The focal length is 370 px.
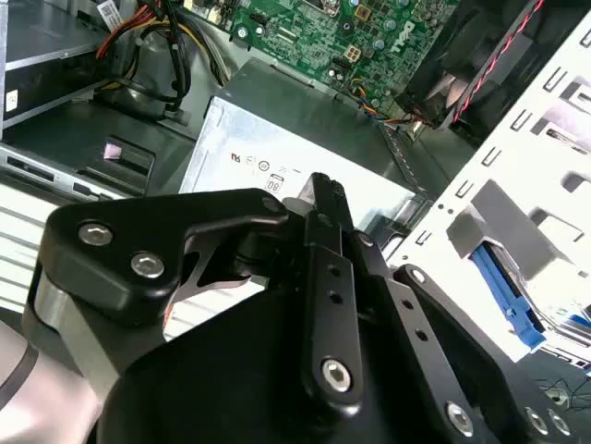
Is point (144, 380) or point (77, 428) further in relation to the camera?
point (77, 428)

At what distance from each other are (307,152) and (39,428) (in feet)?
1.307

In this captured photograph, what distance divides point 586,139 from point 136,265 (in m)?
0.432

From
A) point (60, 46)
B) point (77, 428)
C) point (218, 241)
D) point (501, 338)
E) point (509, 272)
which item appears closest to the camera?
point (218, 241)

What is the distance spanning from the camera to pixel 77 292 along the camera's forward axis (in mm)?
70

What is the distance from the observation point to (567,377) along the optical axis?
1.802 metres

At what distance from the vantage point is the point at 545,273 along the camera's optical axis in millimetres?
269

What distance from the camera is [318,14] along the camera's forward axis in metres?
0.295

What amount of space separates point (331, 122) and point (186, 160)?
0.138m

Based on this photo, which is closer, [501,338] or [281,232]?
[281,232]

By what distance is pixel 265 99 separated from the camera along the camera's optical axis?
0.235 m

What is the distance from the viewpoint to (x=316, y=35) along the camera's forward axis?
0.304m

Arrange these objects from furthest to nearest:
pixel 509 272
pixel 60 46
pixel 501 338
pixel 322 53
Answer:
pixel 501 338 → pixel 509 272 → pixel 322 53 → pixel 60 46

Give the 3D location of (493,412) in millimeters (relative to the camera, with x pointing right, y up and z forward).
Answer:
(45, -43, 82)

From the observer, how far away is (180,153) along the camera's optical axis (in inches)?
13.11

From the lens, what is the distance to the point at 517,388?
82 millimetres

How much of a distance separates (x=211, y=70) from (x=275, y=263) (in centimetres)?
24.8

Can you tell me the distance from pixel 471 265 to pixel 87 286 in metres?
0.462

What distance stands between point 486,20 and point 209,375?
232 millimetres

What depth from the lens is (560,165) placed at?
14.49 inches

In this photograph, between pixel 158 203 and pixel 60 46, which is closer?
pixel 158 203

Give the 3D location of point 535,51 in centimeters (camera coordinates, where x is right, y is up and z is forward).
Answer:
(11.6, 8.1, 17.4)

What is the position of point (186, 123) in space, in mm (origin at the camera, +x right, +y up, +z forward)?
(-105, 94, 356)
